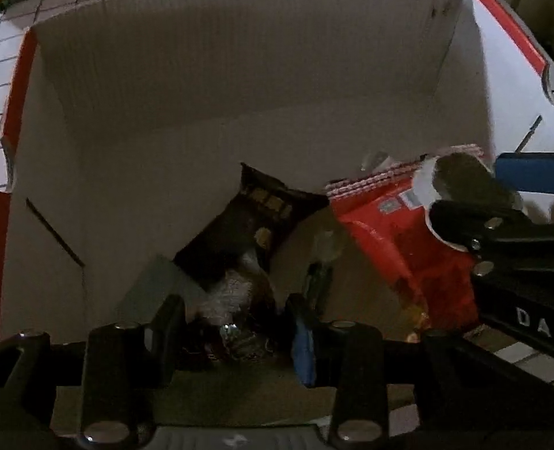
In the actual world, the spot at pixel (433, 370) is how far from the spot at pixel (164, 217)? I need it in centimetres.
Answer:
20.3 cm.
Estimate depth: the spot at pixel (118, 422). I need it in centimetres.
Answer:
6.2 cm.
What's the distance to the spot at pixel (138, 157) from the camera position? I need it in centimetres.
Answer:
27.2 cm.
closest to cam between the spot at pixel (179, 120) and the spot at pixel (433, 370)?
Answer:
The spot at pixel (433, 370).
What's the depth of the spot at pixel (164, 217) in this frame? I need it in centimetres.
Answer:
25.4 cm.
